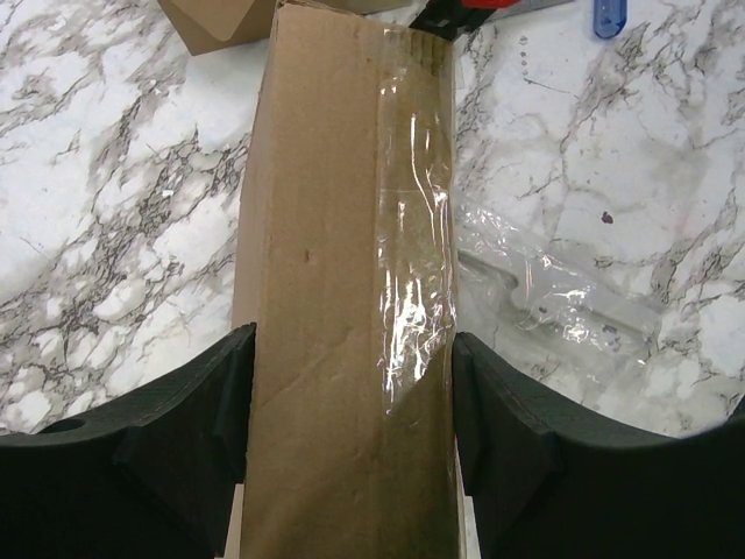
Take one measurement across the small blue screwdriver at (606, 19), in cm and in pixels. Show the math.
True size ≈ 2.4 cm
Edges: (594, 19), (626, 19)
Apparent size = 626 − 594 = 32 px
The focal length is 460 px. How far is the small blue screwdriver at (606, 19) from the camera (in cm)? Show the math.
Distance from the camera = focal length × true size / apparent size = 460 × 2.4 / 32 = 34.5 cm
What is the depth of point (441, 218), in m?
0.149
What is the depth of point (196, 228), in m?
0.330
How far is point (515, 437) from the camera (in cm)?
8.2
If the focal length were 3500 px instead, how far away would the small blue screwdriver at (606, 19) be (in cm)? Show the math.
Distance from the camera = focal length × true size / apparent size = 3500 × 2.4 / 32 = 262.5 cm
